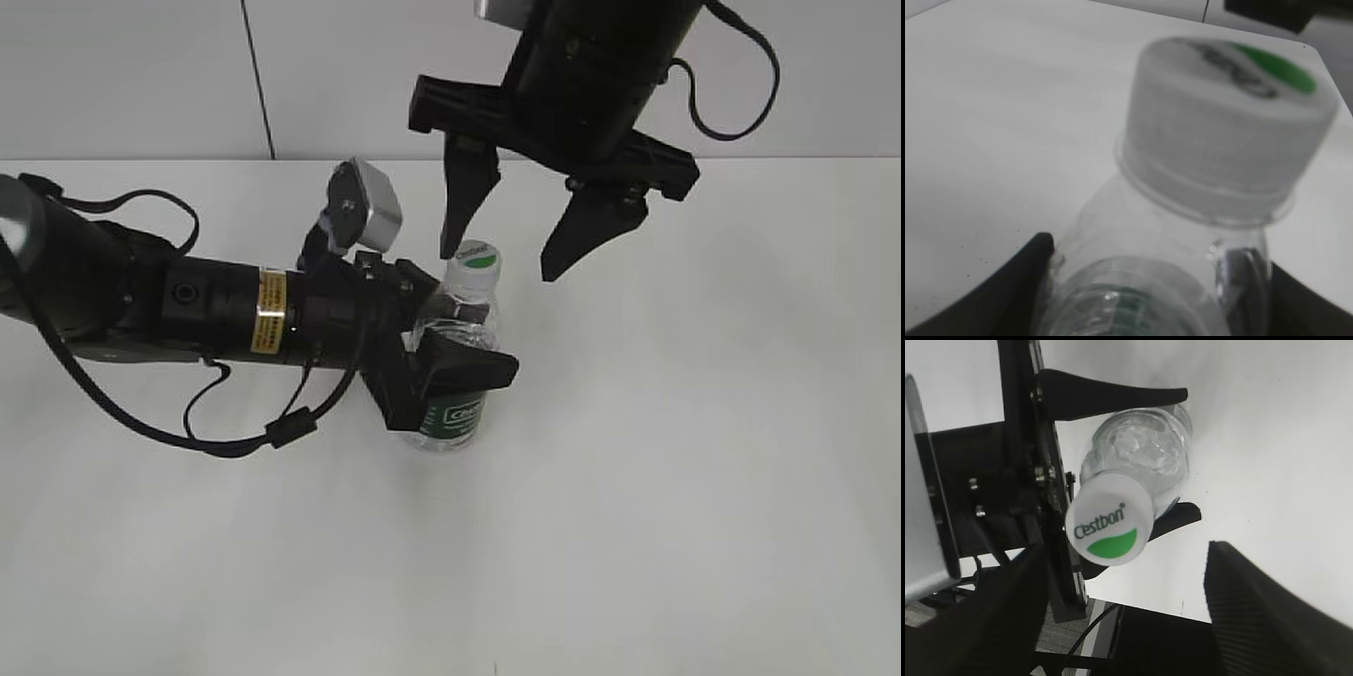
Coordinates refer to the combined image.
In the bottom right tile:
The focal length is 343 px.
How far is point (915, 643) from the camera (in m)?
0.07
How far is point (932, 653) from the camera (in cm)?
6.2
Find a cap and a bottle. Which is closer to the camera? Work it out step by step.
Cap: at (1109, 527), depth: about 12.1 cm
Bottle: at (1143, 453), depth: about 17.0 cm
Comparison: 12.1 < 17.0
Closer: cap
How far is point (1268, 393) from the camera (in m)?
0.25
